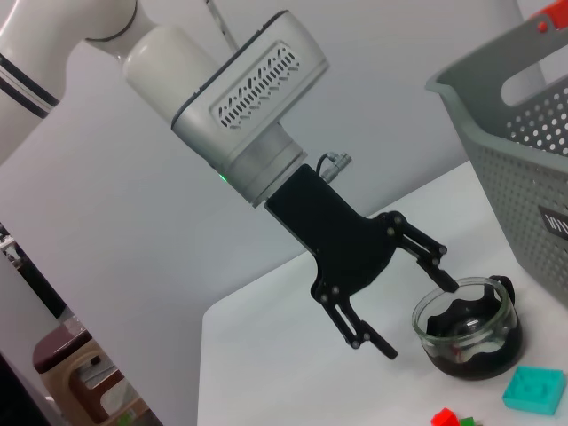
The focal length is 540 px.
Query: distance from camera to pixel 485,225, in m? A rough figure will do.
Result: 0.59
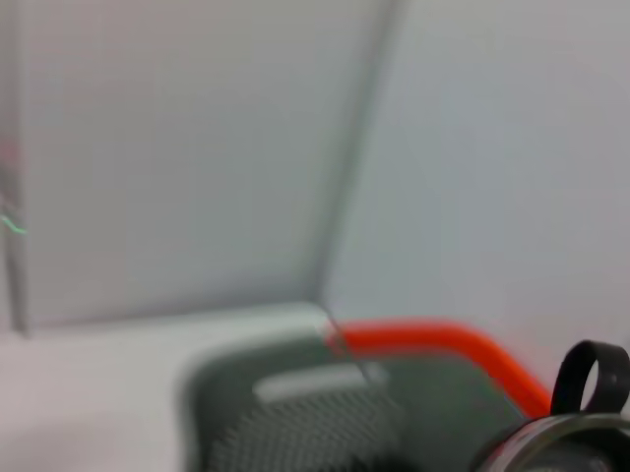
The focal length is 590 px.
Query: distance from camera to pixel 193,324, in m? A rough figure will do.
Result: 0.69
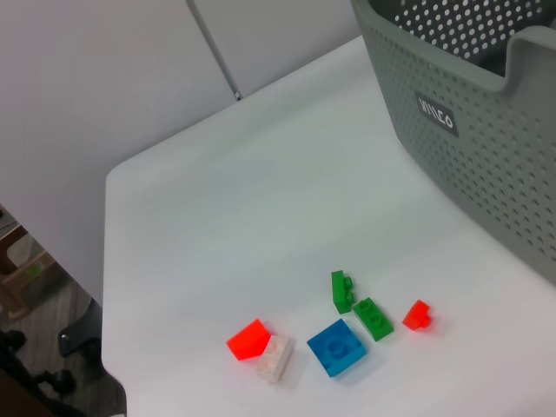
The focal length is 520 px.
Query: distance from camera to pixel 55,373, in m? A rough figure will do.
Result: 1.47
